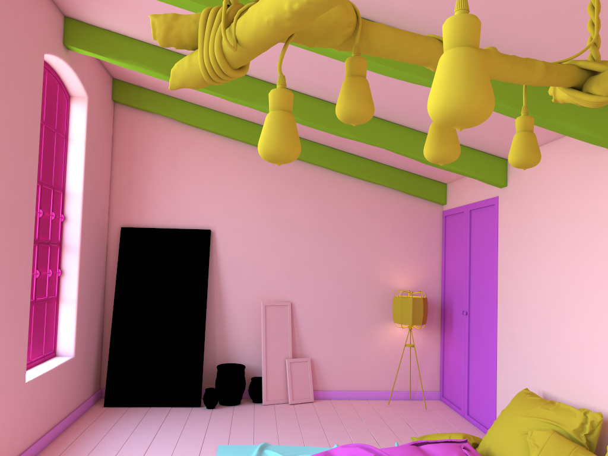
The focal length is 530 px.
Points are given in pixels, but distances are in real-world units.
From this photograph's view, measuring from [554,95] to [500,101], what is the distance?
5.23 ft

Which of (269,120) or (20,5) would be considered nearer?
(269,120)

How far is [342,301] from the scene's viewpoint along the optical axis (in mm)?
7096

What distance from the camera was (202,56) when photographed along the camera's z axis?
134 cm

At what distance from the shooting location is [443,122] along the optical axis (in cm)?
82

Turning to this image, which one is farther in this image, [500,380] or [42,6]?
[500,380]

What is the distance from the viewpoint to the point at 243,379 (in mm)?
6607

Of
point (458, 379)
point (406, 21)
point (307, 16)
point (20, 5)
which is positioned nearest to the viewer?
point (307, 16)

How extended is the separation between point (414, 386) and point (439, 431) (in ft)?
4.43

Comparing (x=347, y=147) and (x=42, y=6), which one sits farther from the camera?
(x=347, y=147)

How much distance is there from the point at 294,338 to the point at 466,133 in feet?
11.5

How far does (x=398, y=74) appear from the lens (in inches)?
140

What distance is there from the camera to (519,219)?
5162 mm

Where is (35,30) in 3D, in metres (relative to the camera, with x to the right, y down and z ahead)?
(-2.28, -1.73, 4.47)

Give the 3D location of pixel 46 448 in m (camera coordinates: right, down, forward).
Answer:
(-2.40, 2.00, 4.91)

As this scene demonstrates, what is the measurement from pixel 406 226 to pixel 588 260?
3.27 m

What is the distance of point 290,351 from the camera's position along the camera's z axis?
6.88 m

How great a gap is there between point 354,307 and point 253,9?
6.15 meters

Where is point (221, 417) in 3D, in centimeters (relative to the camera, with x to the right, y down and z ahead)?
(-95, 211, 607)

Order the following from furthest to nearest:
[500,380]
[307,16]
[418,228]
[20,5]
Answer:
[418,228] > [500,380] > [20,5] > [307,16]

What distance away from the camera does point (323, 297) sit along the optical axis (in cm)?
708

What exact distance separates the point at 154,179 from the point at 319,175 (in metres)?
2.20

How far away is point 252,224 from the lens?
7.04 m
